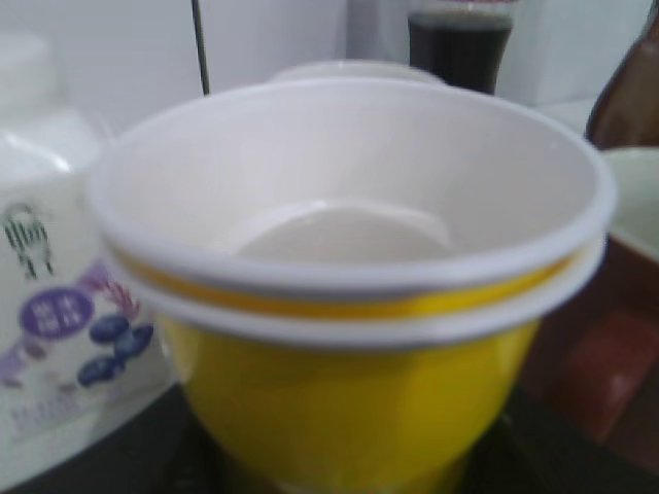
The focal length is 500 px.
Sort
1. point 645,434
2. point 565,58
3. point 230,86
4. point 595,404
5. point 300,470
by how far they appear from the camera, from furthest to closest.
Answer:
point 565,58
point 230,86
point 645,434
point 595,404
point 300,470

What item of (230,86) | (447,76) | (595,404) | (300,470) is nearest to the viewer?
(300,470)

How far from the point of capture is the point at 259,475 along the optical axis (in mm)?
76

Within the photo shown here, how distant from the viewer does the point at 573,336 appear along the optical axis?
133 mm

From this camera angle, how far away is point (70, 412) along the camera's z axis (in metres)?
0.17

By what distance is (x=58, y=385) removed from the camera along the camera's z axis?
0.16 m

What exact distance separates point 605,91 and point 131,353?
22.6 cm

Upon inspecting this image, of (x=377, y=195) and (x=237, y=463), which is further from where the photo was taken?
(x=377, y=195)

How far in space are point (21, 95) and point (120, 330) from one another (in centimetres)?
7.6

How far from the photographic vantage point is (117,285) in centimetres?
15.8

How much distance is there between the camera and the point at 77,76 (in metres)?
0.30

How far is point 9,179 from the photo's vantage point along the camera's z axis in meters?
0.13

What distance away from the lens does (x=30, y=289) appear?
0.14 m

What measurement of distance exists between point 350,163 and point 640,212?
0.364ft

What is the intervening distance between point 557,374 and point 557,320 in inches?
1.17

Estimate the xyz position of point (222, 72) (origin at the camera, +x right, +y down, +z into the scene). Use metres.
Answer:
(-0.069, -0.102, 0.329)

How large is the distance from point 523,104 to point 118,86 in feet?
1.07

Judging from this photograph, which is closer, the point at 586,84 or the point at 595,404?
the point at 595,404

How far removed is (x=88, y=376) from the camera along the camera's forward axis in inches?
6.59

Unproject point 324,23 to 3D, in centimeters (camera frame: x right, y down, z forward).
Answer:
(-0.3, -13.8, 33.9)

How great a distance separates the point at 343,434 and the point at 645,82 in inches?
8.39

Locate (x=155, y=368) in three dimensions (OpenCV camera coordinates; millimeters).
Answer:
(-62, 50, 182)

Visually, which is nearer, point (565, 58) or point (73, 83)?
point (73, 83)
